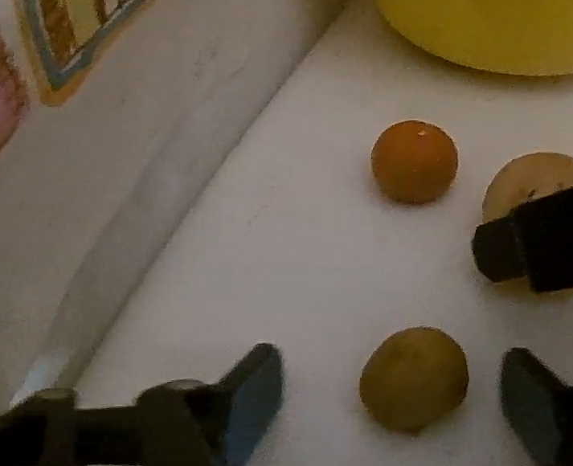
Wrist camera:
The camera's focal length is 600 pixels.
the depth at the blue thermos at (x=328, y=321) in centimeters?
Blue thermos not found

Find a tan fruit and give the pixel.
(x=538, y=176)

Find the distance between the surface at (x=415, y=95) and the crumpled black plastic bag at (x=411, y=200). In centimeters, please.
Not in frame

Is the camera more than 10 centimetres away from the orange fruit at (x=414, y=163)?
Yes

Locate a small brownish-yellow fruit with one point.
(x=414, y=378)

